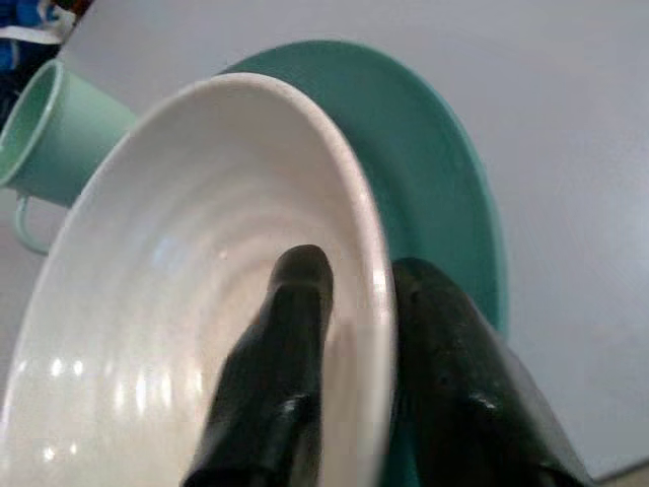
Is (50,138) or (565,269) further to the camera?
(50,138)

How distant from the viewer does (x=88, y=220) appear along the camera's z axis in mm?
167

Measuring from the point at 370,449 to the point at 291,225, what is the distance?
0.090m

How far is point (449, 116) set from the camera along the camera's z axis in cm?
12.2

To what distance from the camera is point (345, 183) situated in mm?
85

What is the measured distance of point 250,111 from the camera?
126mm

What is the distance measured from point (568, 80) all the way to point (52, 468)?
0.740 feet

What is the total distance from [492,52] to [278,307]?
0.139m

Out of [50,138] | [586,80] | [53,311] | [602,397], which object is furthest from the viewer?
[50,138]

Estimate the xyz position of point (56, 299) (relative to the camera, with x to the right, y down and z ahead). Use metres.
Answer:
(-0.109, 0.026, 0.168)

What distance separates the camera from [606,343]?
0.107 m

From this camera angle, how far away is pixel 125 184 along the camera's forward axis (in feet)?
0.535

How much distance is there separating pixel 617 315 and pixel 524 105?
7.5 centimetres

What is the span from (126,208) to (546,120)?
0.161 meters

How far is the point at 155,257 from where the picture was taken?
17.3 cm

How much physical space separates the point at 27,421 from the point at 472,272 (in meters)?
0.167

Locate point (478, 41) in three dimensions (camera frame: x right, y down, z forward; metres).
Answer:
(0.062, -0.078, 0.163)

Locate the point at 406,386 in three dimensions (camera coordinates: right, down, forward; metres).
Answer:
(0.014, 0.025, 0.070)

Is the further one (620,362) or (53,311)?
(53,311)

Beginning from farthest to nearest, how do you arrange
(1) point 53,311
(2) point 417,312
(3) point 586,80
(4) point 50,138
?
(4) point 50,138, (1) point 53,311, (3) point 586,80, (2) point 417,312

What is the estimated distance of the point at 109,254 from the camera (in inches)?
6.78

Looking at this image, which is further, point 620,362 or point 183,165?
point 183,165

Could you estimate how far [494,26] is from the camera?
16.1 centimetres
